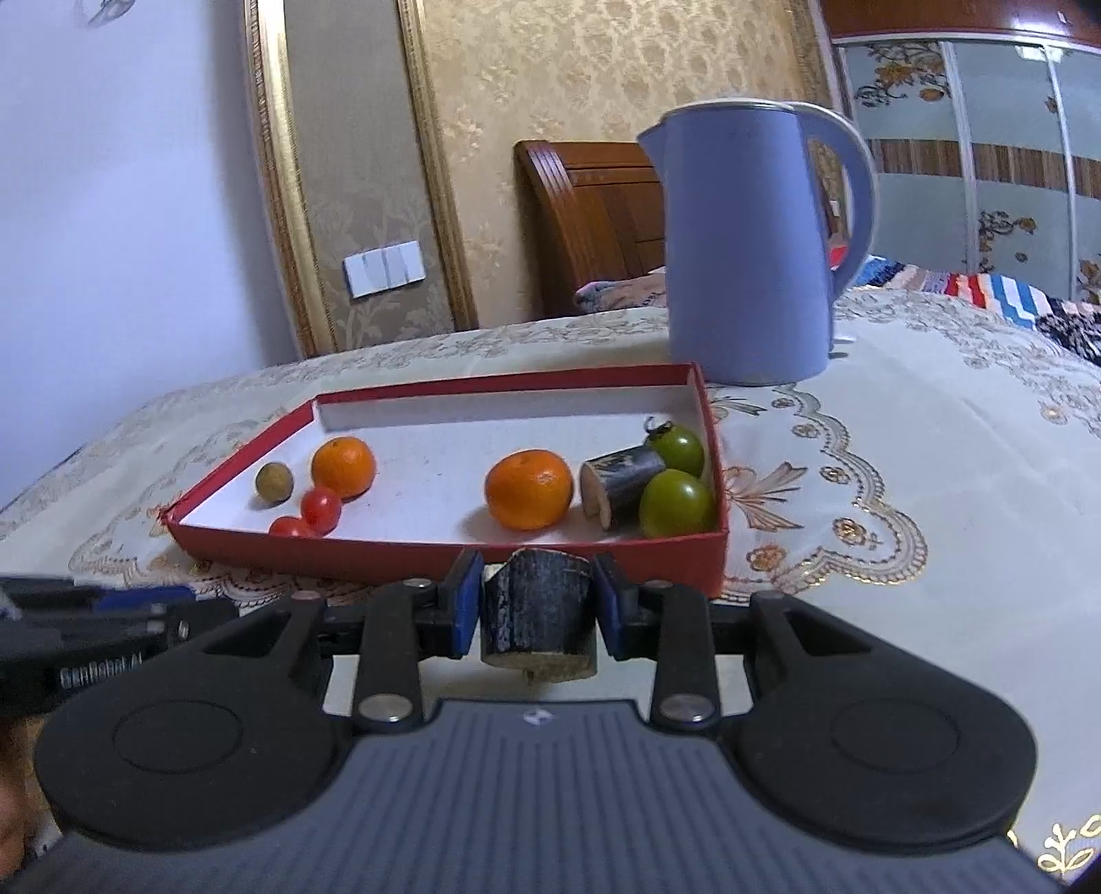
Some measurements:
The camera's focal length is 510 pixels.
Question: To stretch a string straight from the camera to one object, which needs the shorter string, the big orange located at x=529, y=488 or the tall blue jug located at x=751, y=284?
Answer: The big orange

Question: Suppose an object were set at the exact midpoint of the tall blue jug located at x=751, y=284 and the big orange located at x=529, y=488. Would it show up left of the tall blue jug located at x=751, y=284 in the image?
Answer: Yes

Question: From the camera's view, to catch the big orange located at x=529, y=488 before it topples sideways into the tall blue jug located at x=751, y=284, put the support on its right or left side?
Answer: Right

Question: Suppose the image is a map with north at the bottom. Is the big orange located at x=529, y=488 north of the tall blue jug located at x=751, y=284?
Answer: Yes

